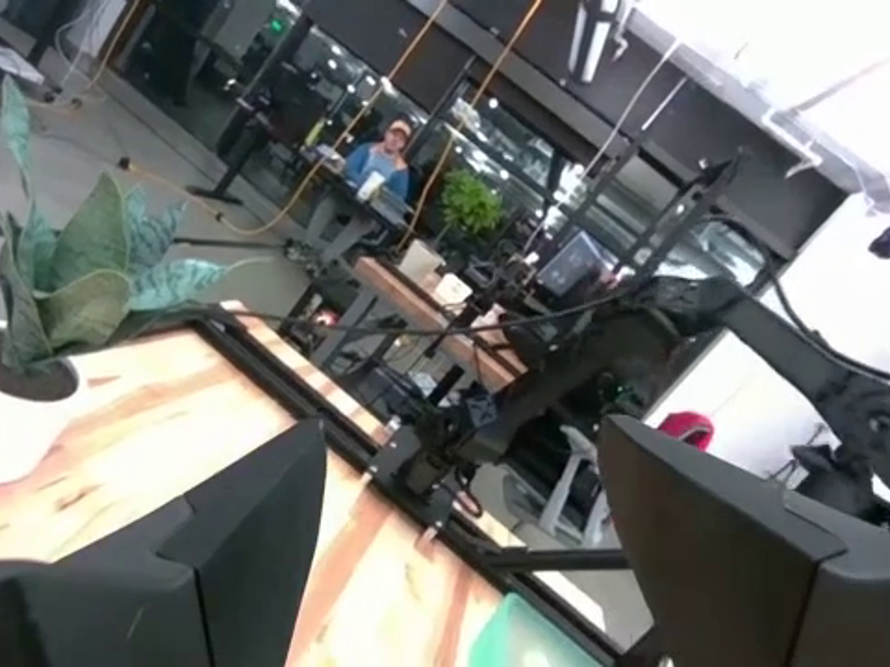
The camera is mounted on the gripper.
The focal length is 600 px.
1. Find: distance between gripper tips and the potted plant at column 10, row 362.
42.2 centimeters
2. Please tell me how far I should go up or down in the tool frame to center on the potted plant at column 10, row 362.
down: 10.2 centimeters
